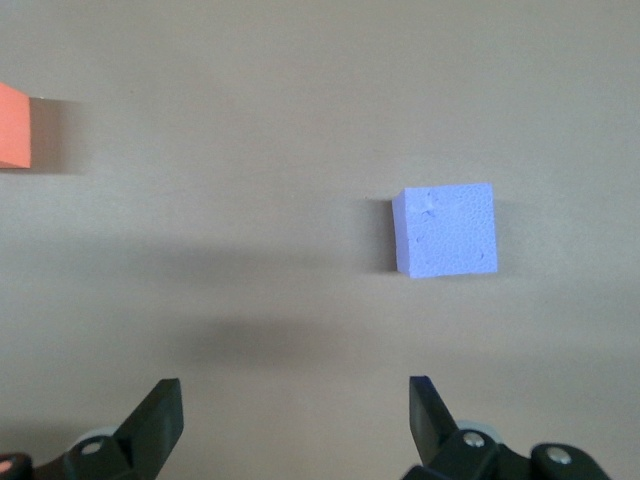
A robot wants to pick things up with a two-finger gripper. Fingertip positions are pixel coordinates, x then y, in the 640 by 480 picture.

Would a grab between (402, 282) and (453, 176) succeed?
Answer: Yes

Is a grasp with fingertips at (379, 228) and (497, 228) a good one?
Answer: Yes

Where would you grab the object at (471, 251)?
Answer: [[379, 243], [498, 220]]

